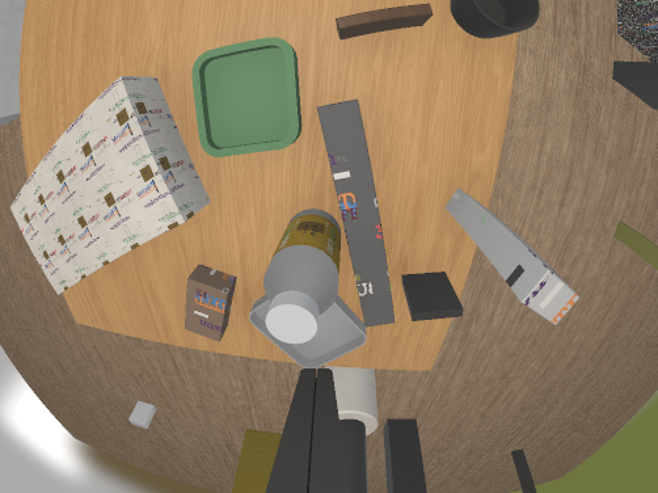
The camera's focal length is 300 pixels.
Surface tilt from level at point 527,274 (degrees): 90°
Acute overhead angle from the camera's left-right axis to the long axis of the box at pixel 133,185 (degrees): 20°
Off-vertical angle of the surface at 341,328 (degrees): 90°
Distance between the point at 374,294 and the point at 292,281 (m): 0.078 metres
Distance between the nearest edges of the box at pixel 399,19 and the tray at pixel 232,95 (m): 0.037 metres
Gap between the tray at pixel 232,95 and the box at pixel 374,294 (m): 0.019 metres
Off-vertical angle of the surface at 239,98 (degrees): 90°
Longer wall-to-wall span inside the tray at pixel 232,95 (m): 0.080 metres
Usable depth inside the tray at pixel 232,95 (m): 0.010 metres
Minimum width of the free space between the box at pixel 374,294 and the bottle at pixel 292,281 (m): 0.009 metres
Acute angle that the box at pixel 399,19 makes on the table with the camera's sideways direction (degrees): 16°
